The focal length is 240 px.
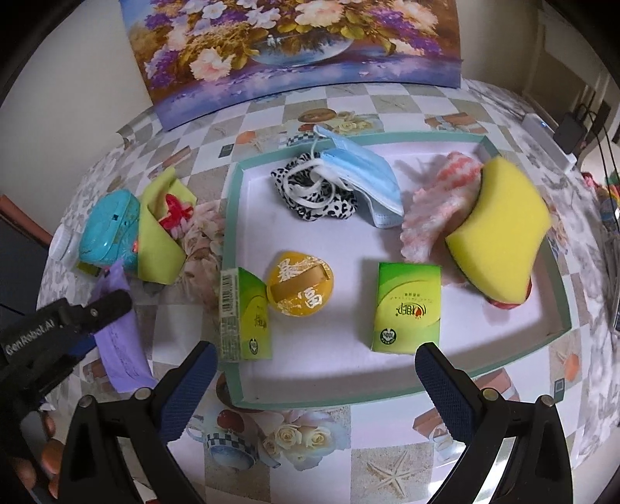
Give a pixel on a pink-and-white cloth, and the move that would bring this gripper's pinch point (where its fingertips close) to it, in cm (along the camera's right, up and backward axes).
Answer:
(438,202), offset (9.4, 9.1, -2.9)

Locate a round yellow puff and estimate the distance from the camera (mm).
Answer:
(300, 285), 175 mm

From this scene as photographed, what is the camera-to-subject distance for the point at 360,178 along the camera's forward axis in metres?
0.17

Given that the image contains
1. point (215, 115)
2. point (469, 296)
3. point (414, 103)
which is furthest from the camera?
point (215, 115)

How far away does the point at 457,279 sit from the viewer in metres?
0.16

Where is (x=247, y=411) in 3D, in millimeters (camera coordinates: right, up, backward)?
(-55, -114, -167)

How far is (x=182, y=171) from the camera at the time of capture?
0.948 feet

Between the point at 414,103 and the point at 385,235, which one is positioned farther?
the point at 414,103

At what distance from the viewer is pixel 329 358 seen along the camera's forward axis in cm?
17.1

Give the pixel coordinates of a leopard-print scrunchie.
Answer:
(314, 197)

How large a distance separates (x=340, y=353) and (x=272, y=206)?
0.498 ft

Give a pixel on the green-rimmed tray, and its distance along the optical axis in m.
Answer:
(348, 252), 0.198 m

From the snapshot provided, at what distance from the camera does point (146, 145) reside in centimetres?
36.8

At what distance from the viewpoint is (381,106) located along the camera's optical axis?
26.8 cm

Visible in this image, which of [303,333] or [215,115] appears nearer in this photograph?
[303,333]

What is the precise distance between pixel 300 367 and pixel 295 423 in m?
0.05

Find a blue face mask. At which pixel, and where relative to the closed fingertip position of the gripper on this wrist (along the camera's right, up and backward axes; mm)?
(360,175), offset (35, 112, -41)

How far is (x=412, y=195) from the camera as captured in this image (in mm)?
207

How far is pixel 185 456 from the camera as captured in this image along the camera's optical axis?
15.5 centimetres

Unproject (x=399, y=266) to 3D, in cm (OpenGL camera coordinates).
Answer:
(6.0, 0.5, -15.9)

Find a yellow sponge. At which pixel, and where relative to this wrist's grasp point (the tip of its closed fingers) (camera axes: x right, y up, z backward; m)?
[500, 229], offset (0.121, 0.065, 0.010)

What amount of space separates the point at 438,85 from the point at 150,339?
22.42 inches

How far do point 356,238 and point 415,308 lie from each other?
0.268ft
